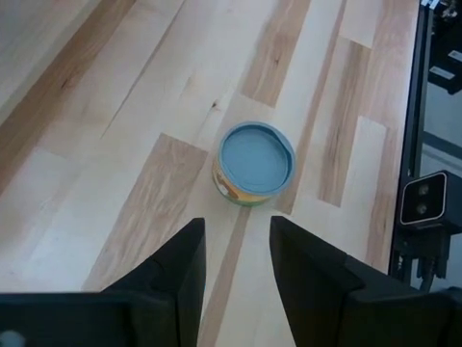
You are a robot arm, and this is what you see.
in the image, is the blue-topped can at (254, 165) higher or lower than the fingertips higher
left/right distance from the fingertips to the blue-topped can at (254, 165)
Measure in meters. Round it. 0.03 right
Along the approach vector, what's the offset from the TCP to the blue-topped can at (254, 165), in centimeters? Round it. 15
